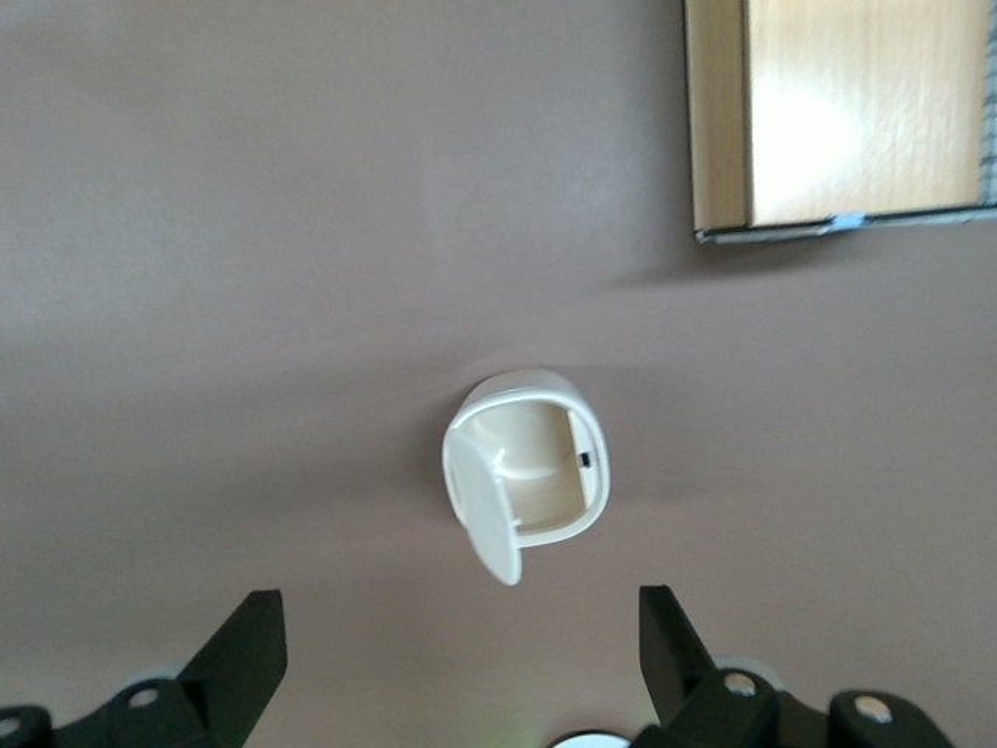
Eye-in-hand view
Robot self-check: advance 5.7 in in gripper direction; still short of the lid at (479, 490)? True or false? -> true
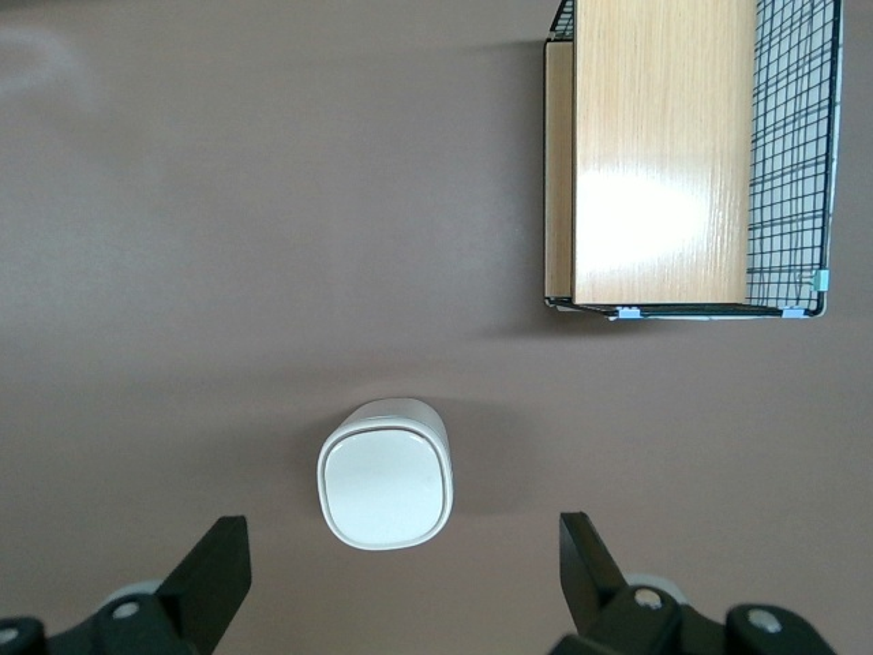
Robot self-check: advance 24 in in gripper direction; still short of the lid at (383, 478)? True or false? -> false
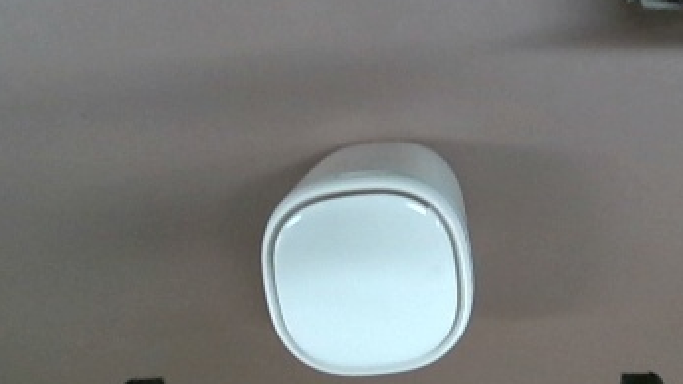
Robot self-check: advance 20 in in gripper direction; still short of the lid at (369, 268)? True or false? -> false
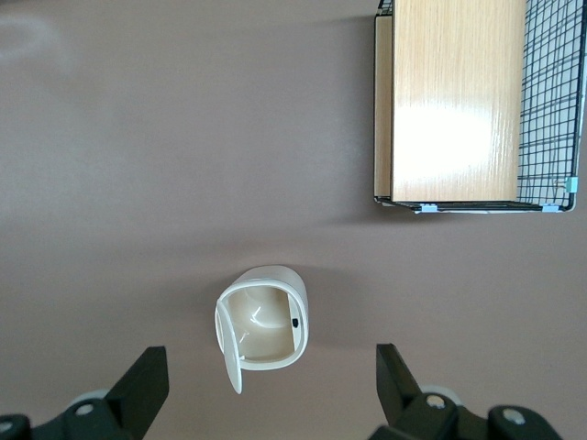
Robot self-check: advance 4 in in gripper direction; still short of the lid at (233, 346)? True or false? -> true
